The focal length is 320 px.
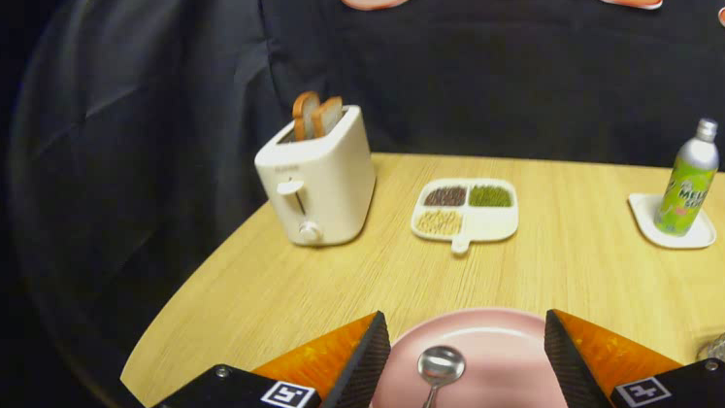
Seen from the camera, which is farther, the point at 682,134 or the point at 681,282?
the point at 682,134

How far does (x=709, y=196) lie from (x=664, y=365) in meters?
0.590

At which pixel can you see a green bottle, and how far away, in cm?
(688, 181), 24.4 cm

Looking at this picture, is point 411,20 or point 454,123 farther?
point 454,123

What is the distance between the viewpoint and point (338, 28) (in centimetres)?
71.8

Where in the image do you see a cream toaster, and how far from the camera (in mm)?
(316,181), 416 mm

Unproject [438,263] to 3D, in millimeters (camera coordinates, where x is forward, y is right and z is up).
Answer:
(411, 98, -92)

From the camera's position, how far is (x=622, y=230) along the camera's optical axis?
35.5 cm

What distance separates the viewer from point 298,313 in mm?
384

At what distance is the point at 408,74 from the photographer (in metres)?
0.706

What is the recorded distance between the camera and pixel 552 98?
1.809ft

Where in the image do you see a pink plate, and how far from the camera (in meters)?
(508, 390), 0.226 meters

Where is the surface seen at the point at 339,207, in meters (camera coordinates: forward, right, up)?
(0.446, -0.033, -0.006)

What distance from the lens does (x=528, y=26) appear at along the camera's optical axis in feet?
1.579

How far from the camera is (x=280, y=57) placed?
83.5 cm

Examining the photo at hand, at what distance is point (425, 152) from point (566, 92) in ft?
1.335

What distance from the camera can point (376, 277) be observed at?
1.362 ft

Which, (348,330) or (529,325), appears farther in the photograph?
(529,325)

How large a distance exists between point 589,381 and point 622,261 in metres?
0.360

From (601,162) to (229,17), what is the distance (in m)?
1.102
